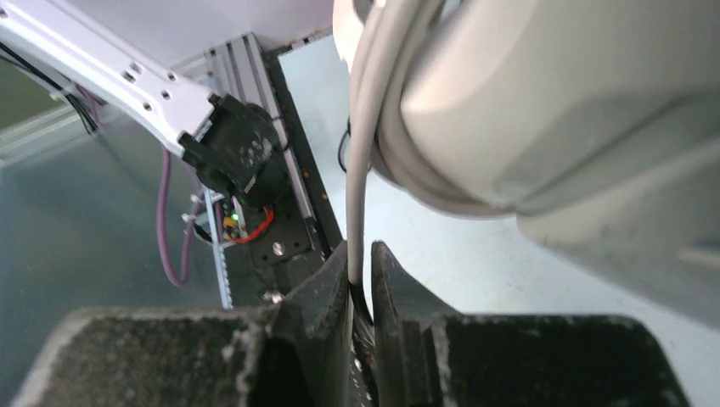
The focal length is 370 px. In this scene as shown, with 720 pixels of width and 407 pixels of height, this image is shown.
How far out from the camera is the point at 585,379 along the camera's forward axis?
0.099 ft

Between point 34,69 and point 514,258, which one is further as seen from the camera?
point 34,69

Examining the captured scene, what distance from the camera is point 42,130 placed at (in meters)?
0.62

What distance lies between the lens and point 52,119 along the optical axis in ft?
2.02

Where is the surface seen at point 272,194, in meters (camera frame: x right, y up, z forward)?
(-0.107, 0.011, 0.435)

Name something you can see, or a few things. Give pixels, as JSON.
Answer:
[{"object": "ear cup", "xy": [553, 111]}]

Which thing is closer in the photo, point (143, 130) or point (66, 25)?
point (66, 25)

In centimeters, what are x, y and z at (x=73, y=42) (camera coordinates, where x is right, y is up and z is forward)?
(-23.0, 12.8, 28.7)

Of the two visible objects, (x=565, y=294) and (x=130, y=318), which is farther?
(x=565, y=294)

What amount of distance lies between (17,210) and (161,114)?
1.425 ft

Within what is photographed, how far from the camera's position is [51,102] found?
59.8 centimetres

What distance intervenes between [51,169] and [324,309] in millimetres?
700

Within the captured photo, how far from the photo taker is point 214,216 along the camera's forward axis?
47.6 cm

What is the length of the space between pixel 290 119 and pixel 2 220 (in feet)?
1.52

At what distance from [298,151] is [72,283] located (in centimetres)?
34.3

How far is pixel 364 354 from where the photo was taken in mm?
370

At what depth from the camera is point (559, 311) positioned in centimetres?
34.9

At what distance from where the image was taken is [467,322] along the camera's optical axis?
3.3 centimetres
